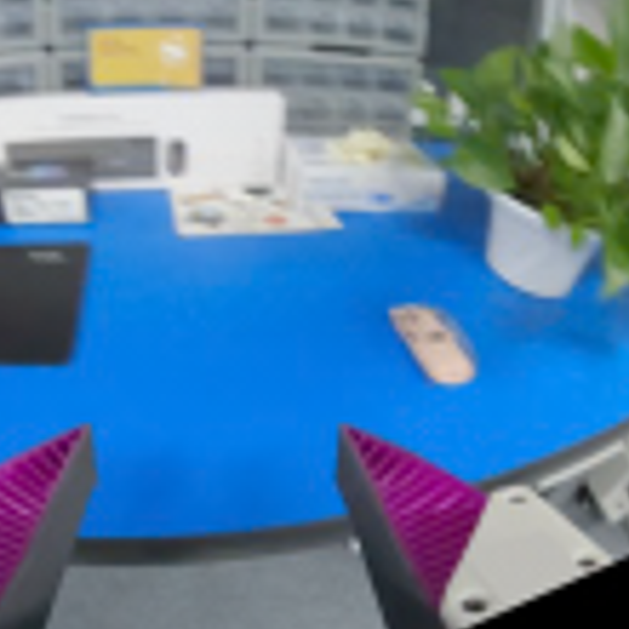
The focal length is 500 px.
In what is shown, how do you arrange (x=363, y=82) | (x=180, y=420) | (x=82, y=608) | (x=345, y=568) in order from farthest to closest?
(x=345, y=568) → (x=82, y=608) → (x=363, y=82) → (x=180, y=420)

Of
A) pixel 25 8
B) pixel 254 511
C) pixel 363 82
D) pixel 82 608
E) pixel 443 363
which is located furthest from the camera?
pixel 82 608

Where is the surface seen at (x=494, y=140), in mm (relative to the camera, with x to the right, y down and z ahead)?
(212, -185, 517)

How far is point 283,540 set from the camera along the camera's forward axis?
12.56 inches

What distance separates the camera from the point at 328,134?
2.531ft

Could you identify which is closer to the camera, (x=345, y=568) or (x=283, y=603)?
(x=283, y=603)

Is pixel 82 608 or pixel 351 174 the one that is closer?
pixel 351 174

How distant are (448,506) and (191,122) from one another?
0.63 m

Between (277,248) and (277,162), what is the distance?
18.0cm

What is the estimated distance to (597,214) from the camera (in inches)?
19.32

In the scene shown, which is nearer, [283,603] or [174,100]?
[174,100]

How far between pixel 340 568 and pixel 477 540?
1.13 metres

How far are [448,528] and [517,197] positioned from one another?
0.57 m

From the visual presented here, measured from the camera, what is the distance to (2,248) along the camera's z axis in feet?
1.64

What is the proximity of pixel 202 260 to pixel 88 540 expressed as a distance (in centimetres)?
34.3

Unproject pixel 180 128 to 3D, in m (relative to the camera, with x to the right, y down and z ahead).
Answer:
(-0.177, -0.250, 0.625)

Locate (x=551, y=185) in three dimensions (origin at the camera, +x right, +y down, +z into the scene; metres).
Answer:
(0.286, -0.135, 0.526)

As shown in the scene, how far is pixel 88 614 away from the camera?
2.840 feet

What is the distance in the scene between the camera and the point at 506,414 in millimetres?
418

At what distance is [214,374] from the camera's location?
16.24 inches

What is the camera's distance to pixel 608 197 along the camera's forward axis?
0.42 meters

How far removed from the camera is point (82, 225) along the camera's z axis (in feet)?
1.89

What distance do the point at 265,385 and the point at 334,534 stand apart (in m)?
0.14
